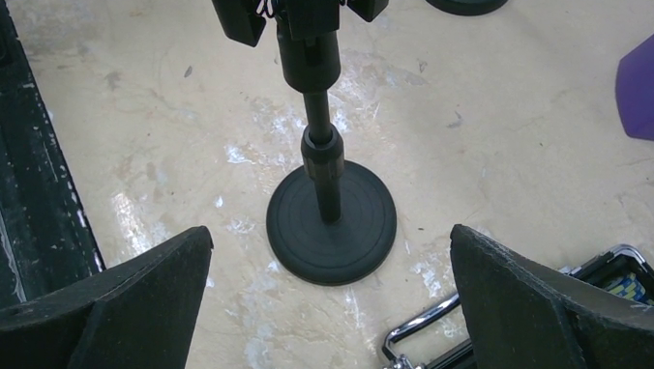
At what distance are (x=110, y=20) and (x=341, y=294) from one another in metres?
0.39

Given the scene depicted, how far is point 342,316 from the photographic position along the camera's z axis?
33.2 cm

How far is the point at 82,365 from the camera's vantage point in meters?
0.07

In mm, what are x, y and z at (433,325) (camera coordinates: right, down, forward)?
(83, 109, 324)

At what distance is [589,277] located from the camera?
11.74 inches

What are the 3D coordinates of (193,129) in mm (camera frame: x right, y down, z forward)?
(-127, -52, 404)

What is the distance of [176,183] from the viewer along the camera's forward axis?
15.06 inches

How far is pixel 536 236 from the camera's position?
350 mm

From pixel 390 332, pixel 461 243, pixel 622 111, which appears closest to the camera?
pixel 461 243

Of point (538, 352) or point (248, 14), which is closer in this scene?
point (538, 352)

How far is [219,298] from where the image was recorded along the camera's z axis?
1.118ft

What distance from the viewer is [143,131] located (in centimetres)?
40.6

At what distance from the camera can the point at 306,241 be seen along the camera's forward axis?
346mm

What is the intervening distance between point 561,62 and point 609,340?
0.43 m

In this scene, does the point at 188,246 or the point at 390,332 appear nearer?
the point at 188,246

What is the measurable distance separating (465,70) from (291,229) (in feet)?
0.77

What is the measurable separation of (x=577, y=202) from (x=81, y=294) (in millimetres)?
383

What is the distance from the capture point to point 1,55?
43.6 centimetres

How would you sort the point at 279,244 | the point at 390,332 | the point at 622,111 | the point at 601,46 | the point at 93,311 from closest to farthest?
the point at 93,311, the point at 390,332, the point at 279,244, the point at 622,111, the point at 601,46

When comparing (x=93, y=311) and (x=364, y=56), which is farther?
(x=364, y=56)

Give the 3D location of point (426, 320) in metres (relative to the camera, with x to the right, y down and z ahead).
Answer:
(0.076, 0.104, 0.320)

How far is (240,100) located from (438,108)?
19.3 centimetres

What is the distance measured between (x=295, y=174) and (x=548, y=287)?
297 millimetres
